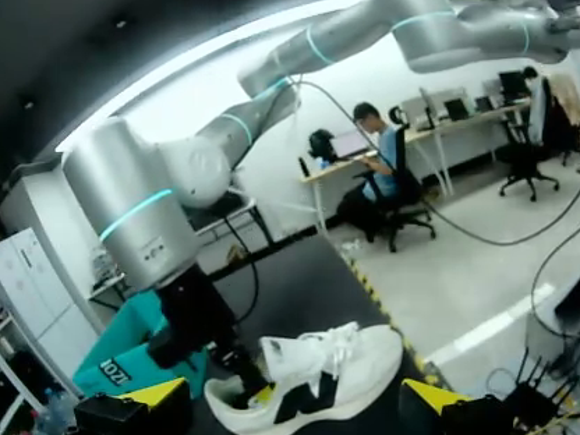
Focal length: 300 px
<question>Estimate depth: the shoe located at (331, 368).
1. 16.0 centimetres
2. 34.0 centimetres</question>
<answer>2. 34.0 centimetres</answer>
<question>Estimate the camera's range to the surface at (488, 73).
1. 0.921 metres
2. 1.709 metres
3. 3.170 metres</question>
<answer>3. 3.170 metres</answer>
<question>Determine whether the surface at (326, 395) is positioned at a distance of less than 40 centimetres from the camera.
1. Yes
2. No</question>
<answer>1. Yes</answer>
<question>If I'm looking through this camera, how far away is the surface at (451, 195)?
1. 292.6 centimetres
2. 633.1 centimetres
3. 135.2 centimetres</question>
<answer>1. 292.6 centimetres</answer>
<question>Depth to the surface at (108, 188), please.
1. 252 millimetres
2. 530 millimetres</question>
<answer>1. 252 millimetres</answer>
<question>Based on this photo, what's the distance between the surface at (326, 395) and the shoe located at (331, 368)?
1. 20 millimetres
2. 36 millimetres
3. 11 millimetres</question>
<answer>2. 36 millimetres</answer>
